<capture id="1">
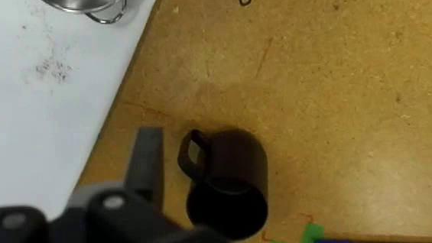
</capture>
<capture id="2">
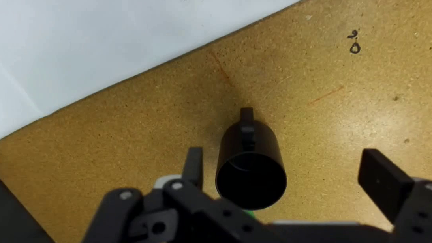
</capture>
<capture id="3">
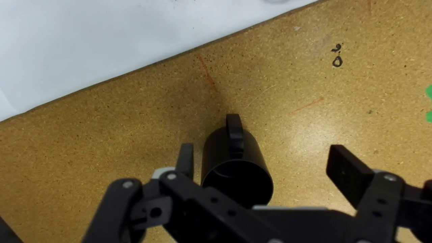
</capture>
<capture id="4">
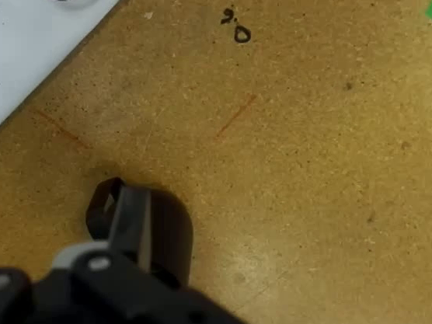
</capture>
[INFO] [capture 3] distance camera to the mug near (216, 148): 289 millimetres
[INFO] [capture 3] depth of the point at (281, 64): 320 millimetres
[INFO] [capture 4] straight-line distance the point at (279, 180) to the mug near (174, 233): 105 millimetres
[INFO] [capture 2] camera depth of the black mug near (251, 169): 389 millimetres
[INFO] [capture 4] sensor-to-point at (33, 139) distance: 477 millimetres
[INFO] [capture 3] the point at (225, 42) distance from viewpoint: 307 millimetres
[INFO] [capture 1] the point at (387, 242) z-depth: 702 millimetres
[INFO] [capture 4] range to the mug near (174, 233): 444 millimetres
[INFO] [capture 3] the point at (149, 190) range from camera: 113 millimetres
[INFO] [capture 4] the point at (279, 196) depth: 496 millimetres
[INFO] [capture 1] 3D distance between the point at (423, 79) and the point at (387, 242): 222 millimetres
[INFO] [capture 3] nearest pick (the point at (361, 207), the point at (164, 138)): The point at (361, 207)
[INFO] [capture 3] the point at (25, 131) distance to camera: 352 millimetres
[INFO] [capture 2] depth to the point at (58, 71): 389 millimetres
